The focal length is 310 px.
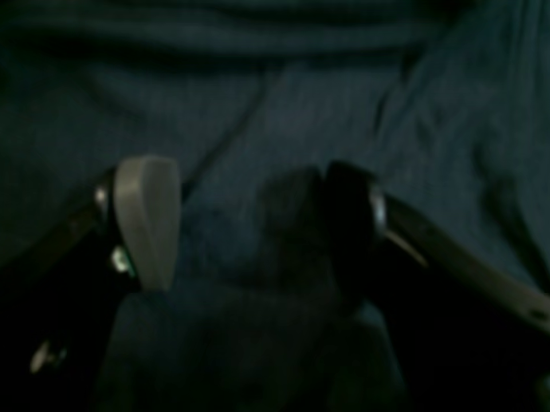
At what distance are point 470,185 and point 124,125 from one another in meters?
0.128

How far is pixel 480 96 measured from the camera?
0.121 meters

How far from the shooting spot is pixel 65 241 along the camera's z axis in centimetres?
6.5

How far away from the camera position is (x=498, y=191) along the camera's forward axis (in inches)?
4.52

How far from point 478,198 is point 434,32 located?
2.52 inches

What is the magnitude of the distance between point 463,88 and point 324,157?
0.058m

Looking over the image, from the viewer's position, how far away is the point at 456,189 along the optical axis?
116 millimetres

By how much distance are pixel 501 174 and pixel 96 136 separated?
0.484 ft

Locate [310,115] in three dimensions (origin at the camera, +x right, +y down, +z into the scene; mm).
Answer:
(13, -33, 118)

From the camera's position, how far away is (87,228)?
7.0 centimetres

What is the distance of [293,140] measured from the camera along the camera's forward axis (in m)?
0.116

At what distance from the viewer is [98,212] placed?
7.3cm

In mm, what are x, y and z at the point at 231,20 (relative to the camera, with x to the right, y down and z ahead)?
(-17, -73, 122)

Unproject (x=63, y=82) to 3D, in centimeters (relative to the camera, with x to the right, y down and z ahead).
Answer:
(-8.1, -4.7, 11.3)

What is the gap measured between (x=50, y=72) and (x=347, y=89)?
0.113 meters

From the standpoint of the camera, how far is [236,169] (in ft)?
0.367

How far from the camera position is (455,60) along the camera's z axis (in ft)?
0.407

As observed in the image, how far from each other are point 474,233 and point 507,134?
0.039 m
